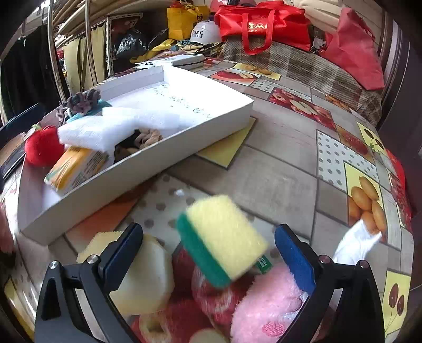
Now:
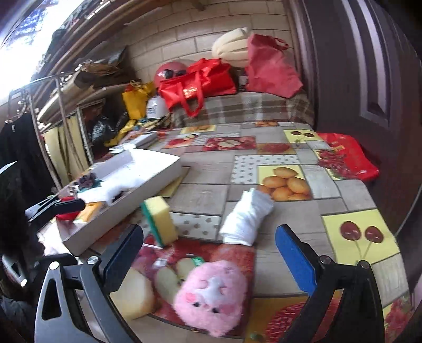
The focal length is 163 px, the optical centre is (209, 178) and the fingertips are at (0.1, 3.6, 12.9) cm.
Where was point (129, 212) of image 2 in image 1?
[143, 178]
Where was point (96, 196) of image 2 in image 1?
[87, 135]
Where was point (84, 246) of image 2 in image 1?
[54, 232]
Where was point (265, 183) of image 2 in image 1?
[354, 196]
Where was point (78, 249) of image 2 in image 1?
[46, 237]
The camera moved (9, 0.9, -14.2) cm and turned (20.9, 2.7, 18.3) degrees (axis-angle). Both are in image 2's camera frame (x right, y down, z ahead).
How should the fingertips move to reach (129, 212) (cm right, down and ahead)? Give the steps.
Same point in image 1: (143, 178)
Lens distortion: noticeable, but triangulation still works here
Without the rotation = (143, 178) rotated by (-20.9, -2.7, -18.3) degrees = (141, 265)
Shift in y = 265 - 212 = 53 px
Pixels from centre = 265 - 178 = 87 px
Depth = (focal length * move down - pixels from centre * move ahead) / shift = (163 * 0.9 - 87 * (-14.2)) / 53 = (146.7 - (-1235.4)) / 53 = 1382.1 / 53 = 26.1 cm
Right of the camera ≈ -14.2 cm
Down from the camera ≈ 6.0 cm
From the fingertips = (right, down, depth) - fingertips = (-14.2, 6.0, 26.1) - (0.1, 3.6, 12.9) = (-14.3, 2.4, 13.2) cm
Would closing now pinch that exact spot? no
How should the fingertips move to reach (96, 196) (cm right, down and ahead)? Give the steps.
Same point in image 1: (87, 135)
Lens distortion: too large to triangulate
Depth by eye ≈ 25.5 cm
Right of the camera ≈ -21.5 cm
Down from the camera ≈ 3.4 cm
From the fingertips = (right, down, depth) - fingertips = (-21.5, 3.4, 25.5) - (0.1, 3.6, 12.9) = (-21.6, -0.2, 12.6) cm
Would closing now pinch that exact spot? no
